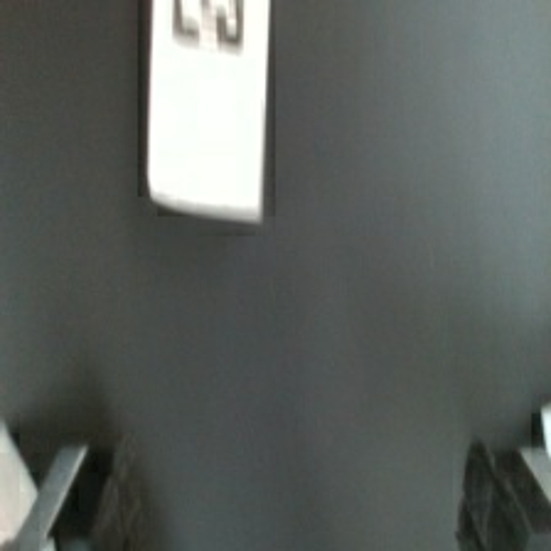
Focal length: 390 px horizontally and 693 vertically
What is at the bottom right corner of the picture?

It looks like part of the gripper, a dark finger with a lighter piece beside it.

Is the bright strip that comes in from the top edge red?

No, the strip coming in from the top edge is white.

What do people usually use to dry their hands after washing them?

A towel.

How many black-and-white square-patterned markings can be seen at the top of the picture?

Just one.

Between the spot at (205, 111) and the point at (60, 330), which is nearer the lens?

spot at (205, 111)

